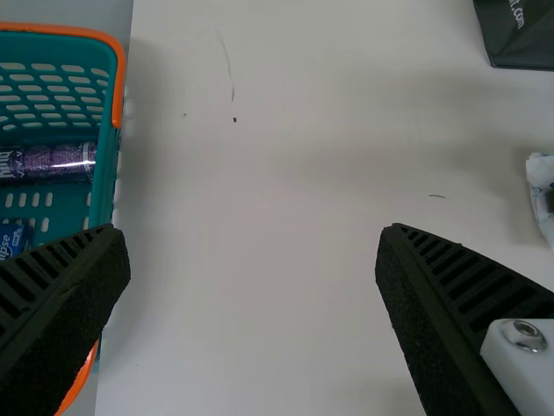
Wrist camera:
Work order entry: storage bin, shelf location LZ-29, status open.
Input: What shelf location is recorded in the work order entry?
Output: The recorded shelf location is LZ-29.
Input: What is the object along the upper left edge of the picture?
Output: It is a teal plastic basket with perforated sides and orange trim.
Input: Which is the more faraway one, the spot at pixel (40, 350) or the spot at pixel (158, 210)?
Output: spot at pixel (158, 210)
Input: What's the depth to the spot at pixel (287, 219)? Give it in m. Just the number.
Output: 0.376
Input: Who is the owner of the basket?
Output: The owner of the basket cannot be determined from the photo.
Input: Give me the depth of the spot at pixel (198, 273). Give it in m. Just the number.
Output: 0.350
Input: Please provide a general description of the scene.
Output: The photo looks down on a mostly clear white surface, with a pair of dark, ridged gripper fingers in the lower part of the view. A teal basket with orange trim stands at the left and holds a purple item and a blue item. A dark object with white lettering is partly visible at the top right, and a whitish object is cut off at the right edge.
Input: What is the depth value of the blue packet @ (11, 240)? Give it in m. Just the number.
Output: 0.439
